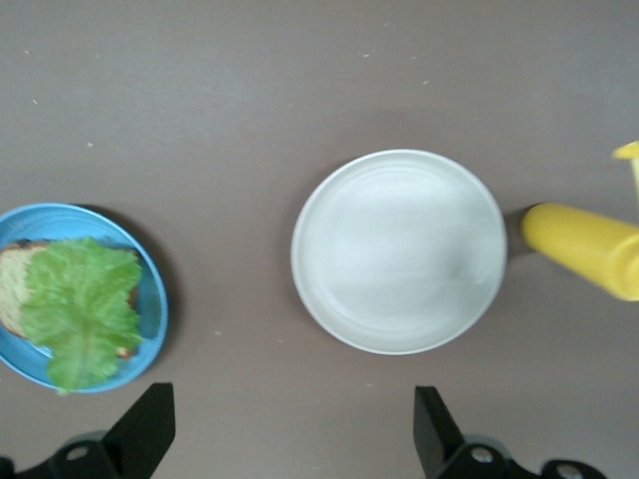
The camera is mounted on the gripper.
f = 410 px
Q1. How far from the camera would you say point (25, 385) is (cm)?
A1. 45.8 centimeters

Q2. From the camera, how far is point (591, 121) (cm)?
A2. 37.2 centimeters

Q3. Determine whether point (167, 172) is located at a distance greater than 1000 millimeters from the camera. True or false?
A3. False

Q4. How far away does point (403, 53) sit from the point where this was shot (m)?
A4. 0.367 meters

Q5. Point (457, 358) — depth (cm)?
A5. 43.0 centimeters

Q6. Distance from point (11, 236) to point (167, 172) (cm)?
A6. 16.8 centimeters

